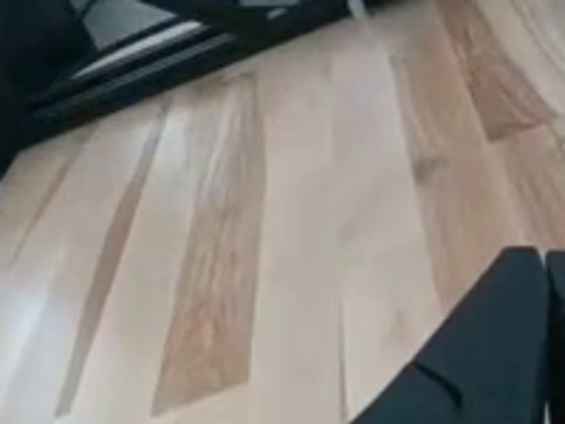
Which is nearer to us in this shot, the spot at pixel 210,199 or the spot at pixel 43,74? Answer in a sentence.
Out of the spot at pixel 210,199 and the spot at pixel 43,74, closest to the camera is the spot at pixel 210,199.
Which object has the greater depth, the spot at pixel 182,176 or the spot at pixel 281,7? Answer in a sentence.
Of the spot at pixel 182,176 and the spot at pixel 281,7, the one with the larger depth is the spot at pixel 281,7.
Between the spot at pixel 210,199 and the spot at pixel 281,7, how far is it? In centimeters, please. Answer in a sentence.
Measured point to point, the spot at pixel 281,7 and the spot at pixel 210,199 are 23.8cm apart.
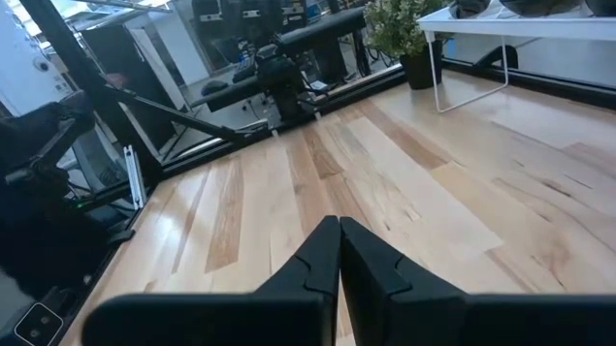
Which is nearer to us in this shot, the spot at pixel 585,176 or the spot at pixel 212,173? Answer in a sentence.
Out of the spot at pixel 585,176 and the spot at pixel 212,173, closest to the camera is the spot at pixel 585,176.
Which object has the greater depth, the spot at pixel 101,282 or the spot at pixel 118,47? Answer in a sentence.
Of the spot at pixel 101,282 and the spot at pixel 118,47, the one with the larger depth is the spot at pixel 118,47.
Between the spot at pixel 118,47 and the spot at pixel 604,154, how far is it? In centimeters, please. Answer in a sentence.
Measured point to point, the spot at pixel 604,154 and the spot at pixel 118,47 are 398.1cm apart.
